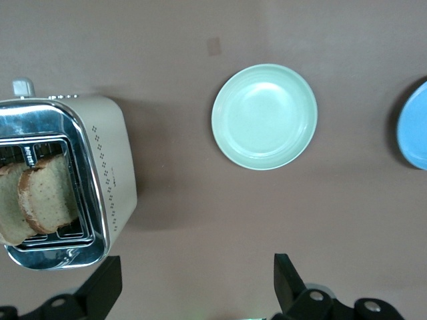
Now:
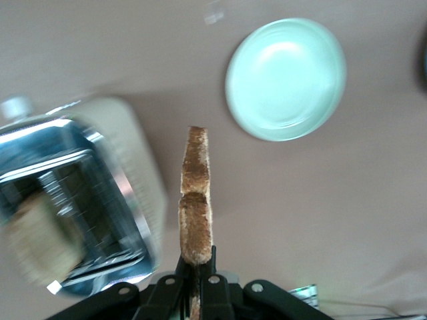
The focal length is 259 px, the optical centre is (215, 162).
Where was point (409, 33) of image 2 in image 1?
[383, 99]
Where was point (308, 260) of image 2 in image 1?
[263, 293]
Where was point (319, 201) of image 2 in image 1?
[281, 235]
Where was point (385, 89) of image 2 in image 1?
[358, 143]
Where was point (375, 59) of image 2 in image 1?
[351, 115]
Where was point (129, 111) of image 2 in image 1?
[120, 114]
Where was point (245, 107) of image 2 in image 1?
[225, 132]
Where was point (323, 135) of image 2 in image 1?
[294, 173]
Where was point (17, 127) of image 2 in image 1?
[13, 103]
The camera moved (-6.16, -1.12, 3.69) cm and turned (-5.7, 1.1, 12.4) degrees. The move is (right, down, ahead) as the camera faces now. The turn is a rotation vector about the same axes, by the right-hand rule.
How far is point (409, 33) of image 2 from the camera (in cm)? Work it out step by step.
In image 1: (383, 99)
Lens distortion: small
Without the rotation = (383, 99) rotated by (5.7, -1.1, -12.4) degrees = (361, 37)
Disparity in x = 361 - 409 = -48 px
Pixels from centre = 361 - 215 = 146 px
Depth = (focal length × move right - pixels from centre × move ahead) / disparity = (259 × (-6.16) - 146 × 3.69) / (-48) = (-1595.44 - 538.74) / (-48) = -2134.18 / (-48) = 44.5 cm
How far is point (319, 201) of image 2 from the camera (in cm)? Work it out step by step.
In image 1: (281, 235)
Lens distortion: small
Without the rotation = (281, 235) rotated by (5.7, -1.1, -12.4) degrees = (286, 193)
Disparity in x = 286 - 319 = -33 px
Pixels from centre = 286 - 215 = 71 px
Depth = (focal length × move right - pixels from centre × move ahead) / disparity = (259 × (-6.16) - 71 × 3.69) / (-33) = (-1595.44 - 261.99) / (-33) = -1857.43 / (-33) = 56.3 cm
